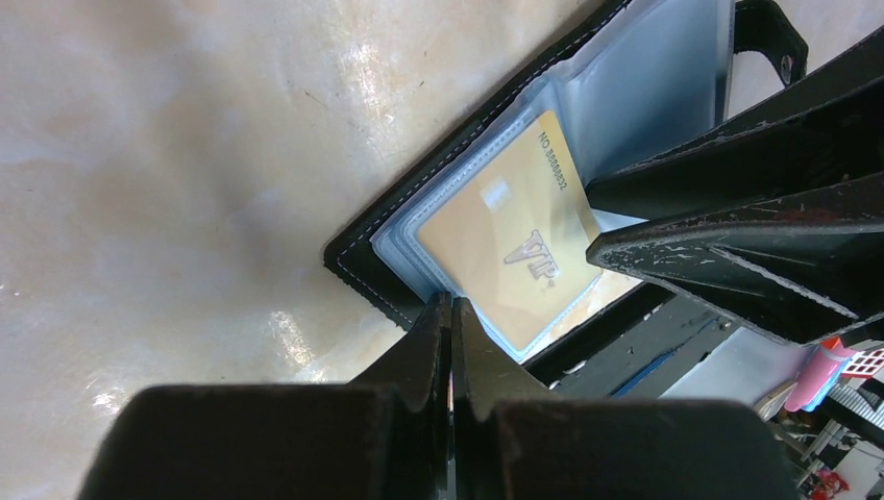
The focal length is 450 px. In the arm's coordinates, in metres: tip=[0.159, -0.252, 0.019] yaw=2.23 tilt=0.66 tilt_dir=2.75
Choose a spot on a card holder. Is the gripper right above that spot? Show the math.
Card holder: pixel (765, 35)
Where the gripper would land: (434, 294)
Offset right in the image ≈ 0.132 m
Offset up in the image ≈ 0.075 m
Image right, in the arm's axes = (cos(yaw), sin(yaw)) = (cos(2.23), sin(2.23)) = (-0.612, 0.790)
Image up, in the arm's axes = (-sin(yaw), cos(yaw)) = (-0.790, -0.612)
Move = offset right × image right + offset up × image up = 0.132 × (-0.612, 0.790) + 0.075 × (-0.790, -0.612) = (-0.140, 0.058) m
Goal = tip + move = (0.159, -0.252) + (-0.140, 0.058) = (0.019, -0.194) m
Distance to move = √((-0.140)² + 0.058²) = 0.152 m
Lined up (within 0.02 m)? 0.152 ≥ 0.02, so no
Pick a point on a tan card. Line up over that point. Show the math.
Tan card: pixel (508, 236)
Where the gripper would land: (434, 294)
Offset right in the image ≈ 0.020 m
Offset up in the image ≈ 0.022 m
Image right, in the arm's axes = (cos(yaw), sin(yaw)) = (cos(2.23), sin(2.23)) = (-0.612, 0.790)
Image up, in the arm's axes = (-sin(yaw), cos(yaw)) = (-0.790, -0.612)
Move = offset right × image right + offset up × image up = 0.020 × (-0.612, 0.790) + 0.022 × (-0.790, -0.612) = (-0.030, 0.002) m
Goal = tip + move = (0.159, -0.252) + (-0.030, 0.002) = (0.129, -0.250) m
Distance to move = √((-0.030)² + 0.002²) = 0.030 m
Lined up already (within 0.02 m)? 0.030 ≥ 0.02, so no
